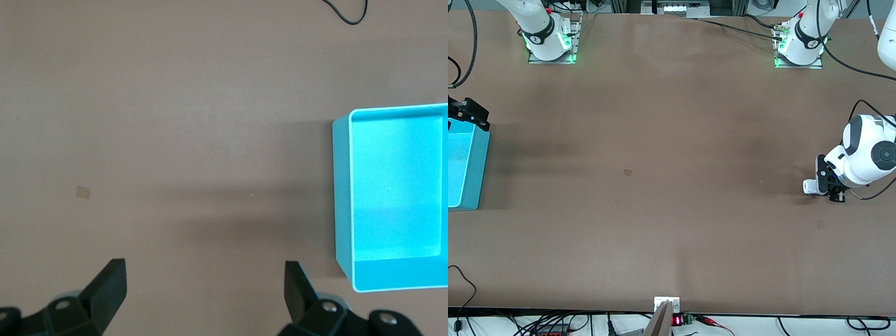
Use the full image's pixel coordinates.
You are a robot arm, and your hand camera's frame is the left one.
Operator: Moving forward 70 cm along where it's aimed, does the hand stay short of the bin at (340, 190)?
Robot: No
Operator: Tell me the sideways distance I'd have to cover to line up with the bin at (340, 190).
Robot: Right by 23.2 cm
